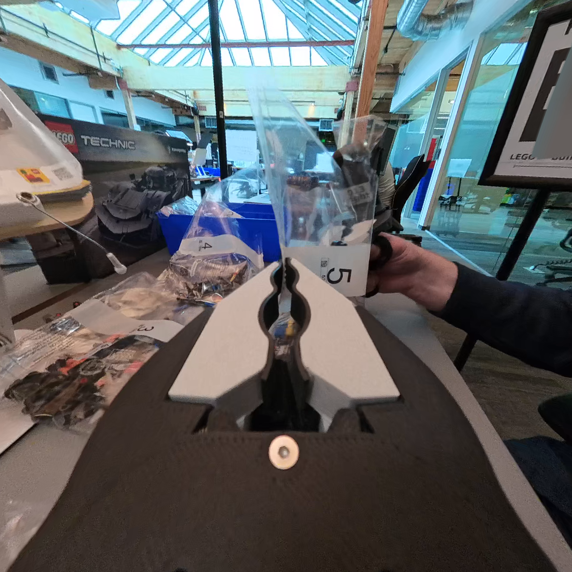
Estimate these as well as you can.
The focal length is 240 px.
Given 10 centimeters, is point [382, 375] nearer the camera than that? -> yes
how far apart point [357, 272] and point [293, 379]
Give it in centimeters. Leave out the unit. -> 11.2
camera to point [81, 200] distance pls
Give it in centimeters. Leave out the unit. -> 25.4
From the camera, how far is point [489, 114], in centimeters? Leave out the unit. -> 292.9
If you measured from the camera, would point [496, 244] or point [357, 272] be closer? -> point [357, 272]
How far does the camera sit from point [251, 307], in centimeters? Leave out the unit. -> 9.4
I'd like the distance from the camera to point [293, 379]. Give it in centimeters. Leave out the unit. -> 21.7
